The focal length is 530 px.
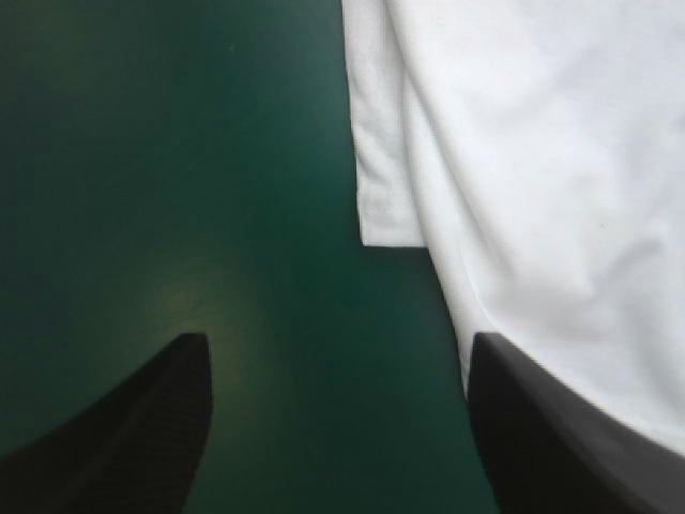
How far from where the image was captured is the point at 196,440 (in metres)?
0.109

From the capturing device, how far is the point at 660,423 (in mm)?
248

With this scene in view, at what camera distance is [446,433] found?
25.6 cm

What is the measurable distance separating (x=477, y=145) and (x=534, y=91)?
33 millimetres

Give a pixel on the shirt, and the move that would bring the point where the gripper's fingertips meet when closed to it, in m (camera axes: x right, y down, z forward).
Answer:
(385, 203), offset (0.020, -0.044, 0.121)

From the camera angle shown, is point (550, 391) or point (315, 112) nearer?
point (550, 391)

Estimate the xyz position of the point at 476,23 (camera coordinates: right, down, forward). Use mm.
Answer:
(61, -91, 235)

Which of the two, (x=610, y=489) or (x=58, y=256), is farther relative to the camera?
(x=58, y=256)

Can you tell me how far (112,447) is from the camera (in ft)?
0.241

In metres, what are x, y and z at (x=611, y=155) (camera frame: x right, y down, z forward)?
(0.121, -0.033, 0.237)

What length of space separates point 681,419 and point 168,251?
0.830 feet

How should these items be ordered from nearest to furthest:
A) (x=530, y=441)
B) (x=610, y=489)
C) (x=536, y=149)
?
(x=610, y=489) → (x=530, y=441) → (x=536, y=149)

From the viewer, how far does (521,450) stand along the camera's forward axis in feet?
0.298

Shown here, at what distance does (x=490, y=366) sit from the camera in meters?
0.104

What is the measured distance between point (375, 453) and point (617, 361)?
0.398 ft

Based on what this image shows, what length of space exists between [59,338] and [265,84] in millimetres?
161

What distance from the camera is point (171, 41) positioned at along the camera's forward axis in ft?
0.813

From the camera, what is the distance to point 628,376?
0.808ft
